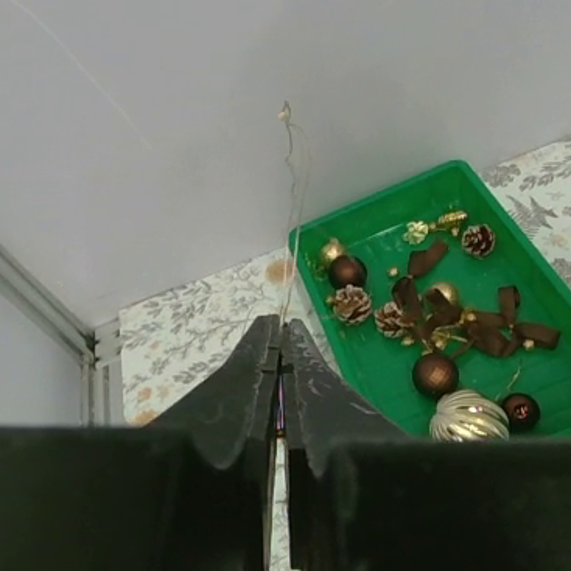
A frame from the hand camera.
If the image were flipped only top to bottom, which side of the brown ball near [434, 372] would the gold ball near [332, 251] be on, right or left?
Answer: Left
Reading the image line by line, starting at the top like a page of text, which of the brown ball near [434, 372] or the gold ball near [332, 251] comes earlier?
Answer: The gold ball
With left and right reversed by mistake, which of the brown ball near [434, 372] or the gold ball near [332, 251] would be picked as 'the one on the right'?
Answer: The gold ball
Sweeping your gaze down the frame from its upper edge, which would you notice first, the brown ball near [434, 372] or the gold ball near [332, 251]?
Answer: The gold ball
